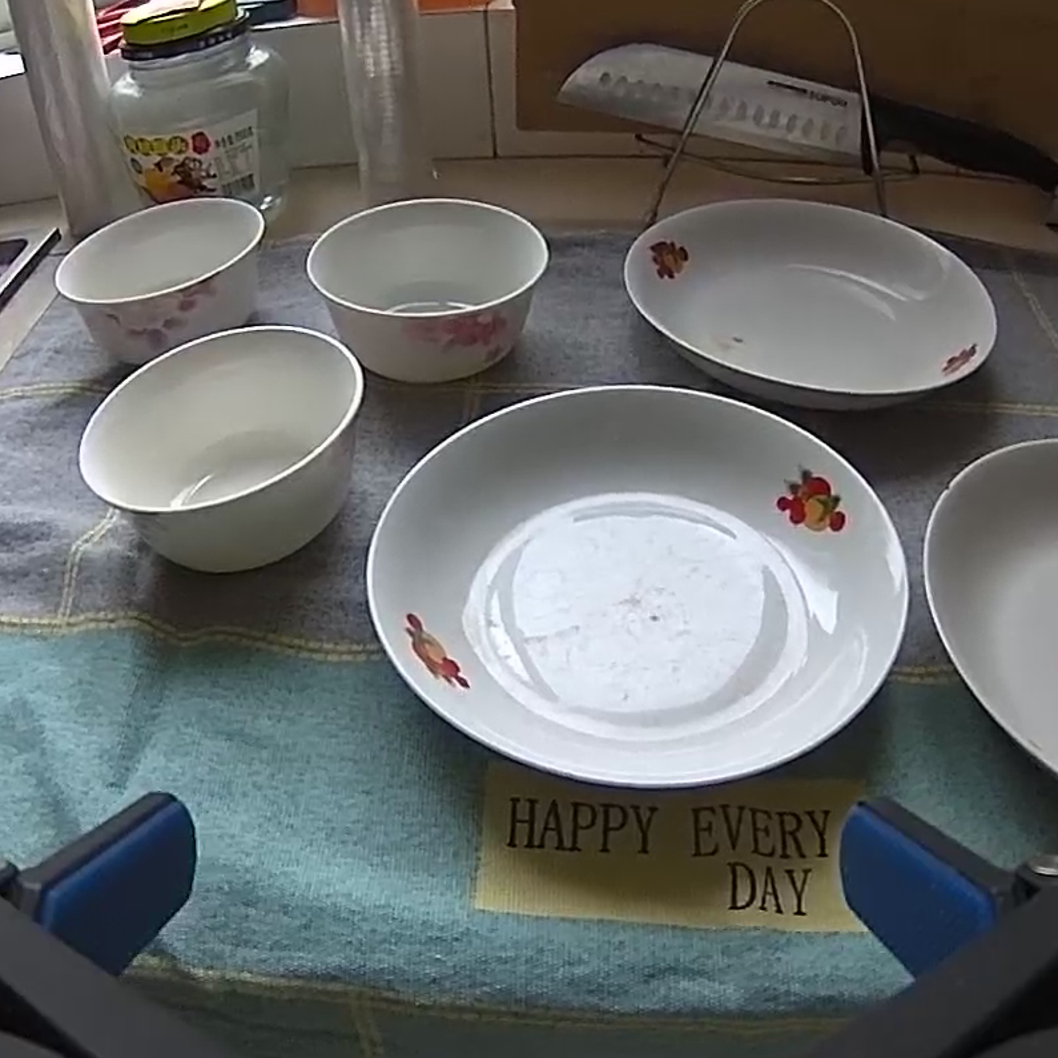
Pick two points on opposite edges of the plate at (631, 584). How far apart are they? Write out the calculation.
Actual span ≈ 18.1 cm
Opposite edges: (367, 586), (908, 586)
Apparent span = 908 - 367 = 541 px
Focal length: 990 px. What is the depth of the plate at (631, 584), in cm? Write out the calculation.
Distance = focal length * actual span / apparent span = 990 * 18.1 / 541 = 33.1 cm
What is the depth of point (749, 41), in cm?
49.8
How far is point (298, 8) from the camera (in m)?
0.592
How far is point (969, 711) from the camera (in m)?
0.314
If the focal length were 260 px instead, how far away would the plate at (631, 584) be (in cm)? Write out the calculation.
Distance = focal length * actual span / apparent span = 260 * 18.1 / 541 = 8.7 cm
